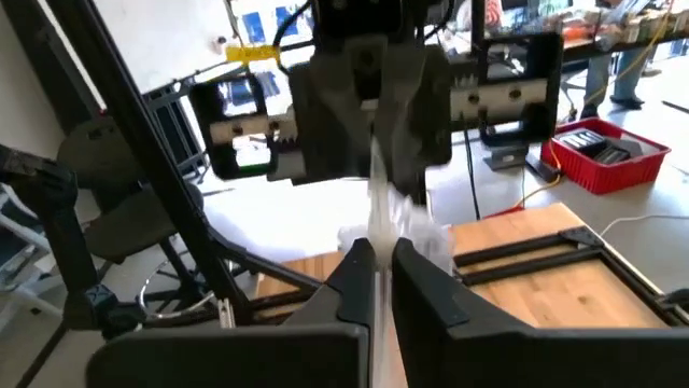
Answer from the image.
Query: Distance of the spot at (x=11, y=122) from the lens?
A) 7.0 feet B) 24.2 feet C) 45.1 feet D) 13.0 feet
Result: A
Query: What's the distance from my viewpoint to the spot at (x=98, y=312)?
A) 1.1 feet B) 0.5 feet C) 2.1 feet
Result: C
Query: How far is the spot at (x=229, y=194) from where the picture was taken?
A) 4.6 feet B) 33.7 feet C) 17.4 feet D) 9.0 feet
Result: D
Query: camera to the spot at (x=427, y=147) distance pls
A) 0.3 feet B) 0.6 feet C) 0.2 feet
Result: B
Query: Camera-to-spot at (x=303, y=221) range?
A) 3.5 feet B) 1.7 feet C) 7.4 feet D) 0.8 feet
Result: C
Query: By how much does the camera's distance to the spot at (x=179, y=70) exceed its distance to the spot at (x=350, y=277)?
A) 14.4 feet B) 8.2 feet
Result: B
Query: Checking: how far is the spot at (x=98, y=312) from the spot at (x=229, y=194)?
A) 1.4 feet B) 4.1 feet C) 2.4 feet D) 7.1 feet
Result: D
